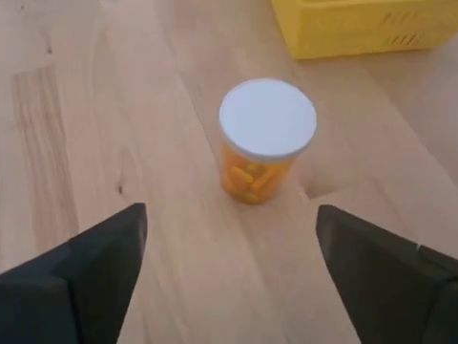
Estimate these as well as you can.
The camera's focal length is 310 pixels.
Query: Does the pill bottle at 266,110 lie closer than 10 cm to the tips of the claw?
(a) No
(b) Yes
Result: (b) Yes
Query: Give the lateral move that would center the gripper on the yellow basket at 330,28.
(a) right: 7.8 cm
(b) left: 7.8 cm
Result: (a) right: 7.8 cm
Query: fingertips to the yellow basket at 330,28, forward component along the tool axis only?
(a) 26.9 cm
(b) 14.1 cm
Result: (b) 14.1 cm
